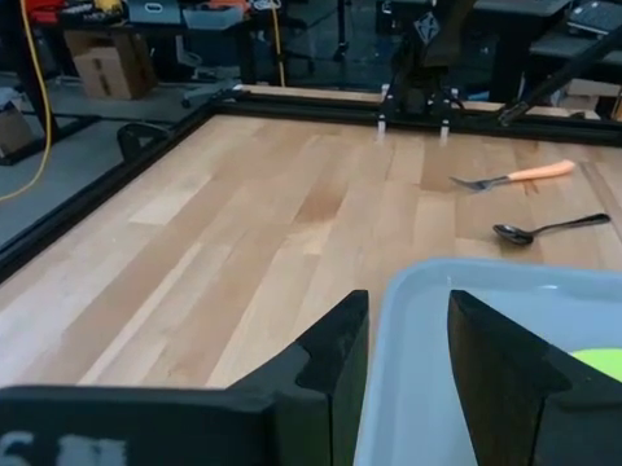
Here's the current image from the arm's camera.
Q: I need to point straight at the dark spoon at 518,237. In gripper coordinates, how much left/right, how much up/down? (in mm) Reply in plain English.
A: The sideways and vertical offset from the gripper's axis to the dark spoon at 518,237 is 158 millimetres right and 107 millimetres down.
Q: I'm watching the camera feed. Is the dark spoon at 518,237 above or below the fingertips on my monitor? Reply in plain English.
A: In the picture, the dark spoon at 518,237 is above the fingertips.
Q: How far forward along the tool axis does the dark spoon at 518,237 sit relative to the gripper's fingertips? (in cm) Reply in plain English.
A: Along the tool axis, the dark spoon at 518,237 sits beyond the tool tip by 35.0 centimetres.
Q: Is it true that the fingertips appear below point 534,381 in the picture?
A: No.
